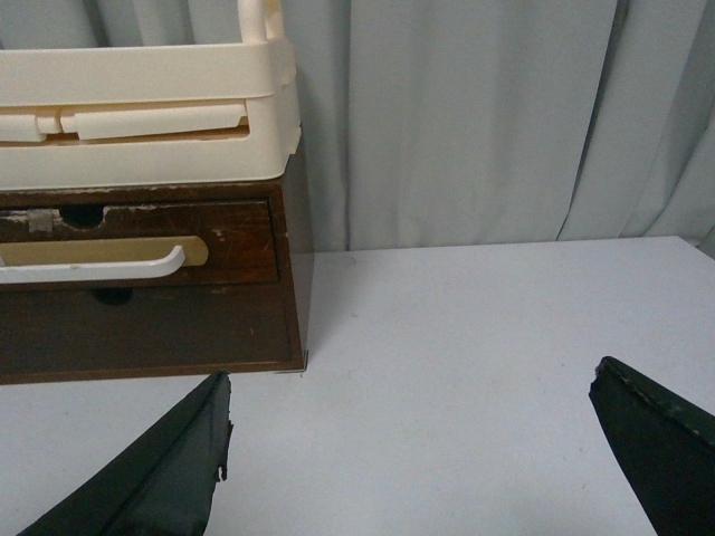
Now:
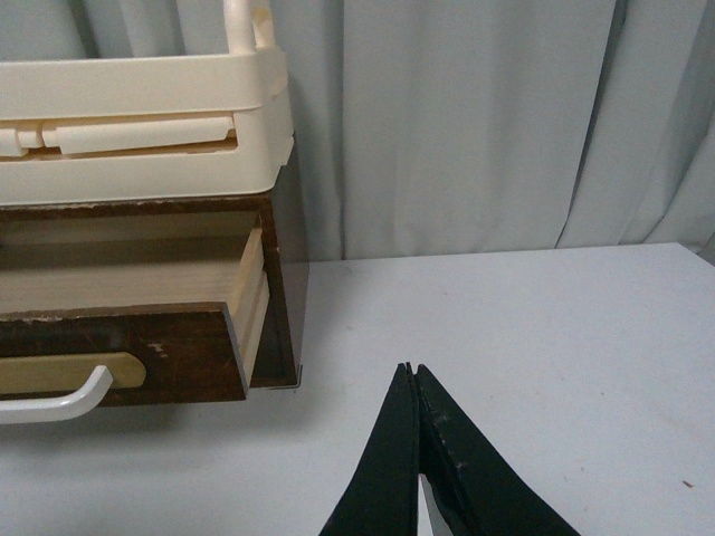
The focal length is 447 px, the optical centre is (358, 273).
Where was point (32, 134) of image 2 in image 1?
[51, 120]
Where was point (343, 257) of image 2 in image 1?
[347, 248]
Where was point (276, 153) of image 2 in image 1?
[286, 141]
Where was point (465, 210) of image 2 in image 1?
[468, 202]
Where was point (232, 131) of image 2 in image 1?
[245, 118]
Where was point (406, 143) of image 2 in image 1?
[410, 135]
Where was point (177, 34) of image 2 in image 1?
[187, 26]
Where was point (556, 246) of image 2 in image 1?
[558, 238]
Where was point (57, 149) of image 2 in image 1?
[75, 134]
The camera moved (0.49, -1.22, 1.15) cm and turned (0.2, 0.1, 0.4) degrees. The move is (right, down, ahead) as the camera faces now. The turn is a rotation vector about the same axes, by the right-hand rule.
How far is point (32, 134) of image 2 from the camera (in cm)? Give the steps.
In image 1: (51, 120)
Lens distortion: small
Corrected for the turn = (51, 120) rotated by (-0.2, -0.1, -0.4) degrees = (49, 124)
Disparity in x = 49 - 32 = 17 px
Pixels from centre = 49 - 358 = -309 px
Depth = (focal length * move right - pixels from centre * move ahead) / disparity = (447 * 0.49 - (-309) * 1.15) / 17 = (219.03 - (-355.35)) / 17 = 574.38 / 17 = 33.8 cm
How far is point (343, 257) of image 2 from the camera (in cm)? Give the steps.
In image 1: (347, 248)
Lens distortion: small
Corrected for the turn = (347, 248) rotated by (-0.2, -0.1, -0.4) degrees = (346, 250)
Disparity in y = 250 - 257 = -7 px, too small to triangulate
Estimated depth ~ 71.5 cm
